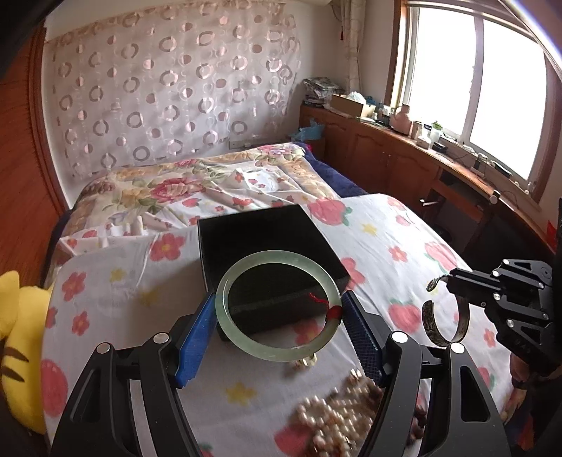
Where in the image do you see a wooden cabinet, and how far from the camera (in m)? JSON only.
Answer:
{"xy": [404, 158], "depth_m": 1.181}

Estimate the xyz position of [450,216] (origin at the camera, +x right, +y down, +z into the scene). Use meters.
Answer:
(1.298, -0.177, 1.274)

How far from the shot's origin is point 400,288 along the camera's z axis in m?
0.253

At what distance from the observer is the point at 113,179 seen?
879 mm

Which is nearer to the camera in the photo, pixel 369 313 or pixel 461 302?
pixel 369 313

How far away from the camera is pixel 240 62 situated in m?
1.378

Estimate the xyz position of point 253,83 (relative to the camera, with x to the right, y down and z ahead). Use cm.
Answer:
(-24.7, -139.8, 155.9)

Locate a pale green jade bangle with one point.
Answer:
(232, 335)

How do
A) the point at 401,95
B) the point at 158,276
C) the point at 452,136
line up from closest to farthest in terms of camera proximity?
1. the point at 158,276
2. the point at 452,136
3. the point at 401,95

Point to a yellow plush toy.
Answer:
(18,337)

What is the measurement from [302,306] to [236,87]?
1984 millimetres

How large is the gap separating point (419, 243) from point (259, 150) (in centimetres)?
116.4

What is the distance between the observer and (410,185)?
3.942 feet

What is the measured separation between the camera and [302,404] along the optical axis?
14.8 centimetres

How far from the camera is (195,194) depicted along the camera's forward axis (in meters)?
0.878

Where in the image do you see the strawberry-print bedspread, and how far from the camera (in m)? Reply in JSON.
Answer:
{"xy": [386, 239], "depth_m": 0.326}

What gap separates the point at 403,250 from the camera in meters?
0.308

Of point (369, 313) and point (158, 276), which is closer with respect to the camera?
point (369, 313)

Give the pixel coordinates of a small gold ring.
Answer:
(306, 362)

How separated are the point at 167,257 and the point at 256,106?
75.88 inches

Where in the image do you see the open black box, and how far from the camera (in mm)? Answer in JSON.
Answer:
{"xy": [260, 232], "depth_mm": 270}

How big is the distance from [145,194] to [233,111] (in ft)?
4.196

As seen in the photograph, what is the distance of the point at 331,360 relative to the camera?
18.3 cm
